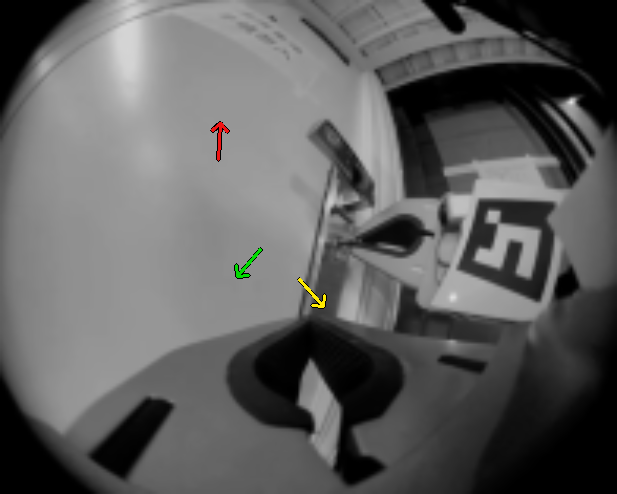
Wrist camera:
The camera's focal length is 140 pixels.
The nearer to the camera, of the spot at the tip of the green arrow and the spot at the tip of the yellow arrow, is the spot at the tip of the green arrow.
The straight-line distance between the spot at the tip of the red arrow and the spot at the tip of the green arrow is 15 cm.
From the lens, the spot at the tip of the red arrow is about 10 cm away.
